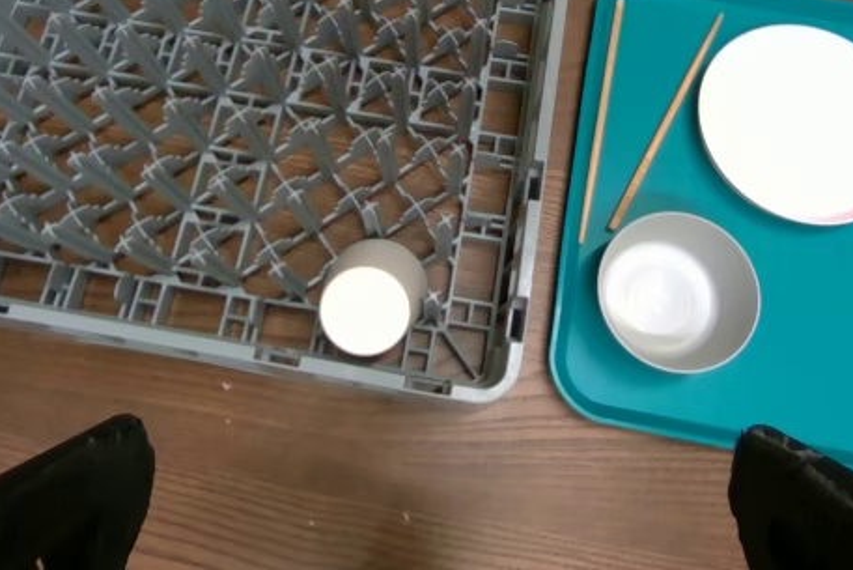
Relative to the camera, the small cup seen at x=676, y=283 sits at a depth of 48.7 cm.
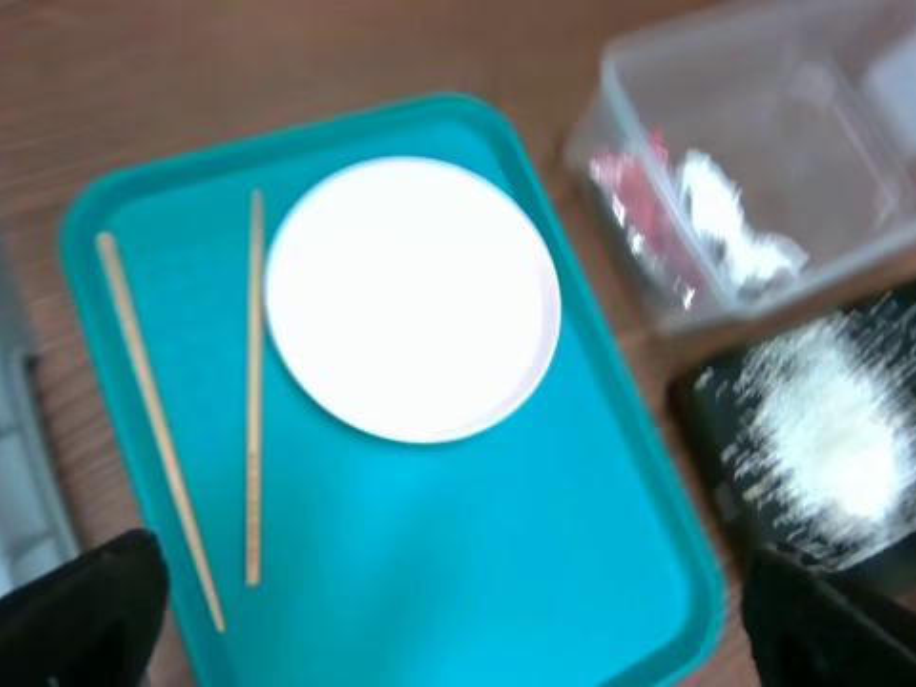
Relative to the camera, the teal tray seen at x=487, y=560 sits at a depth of 37.8 cm.
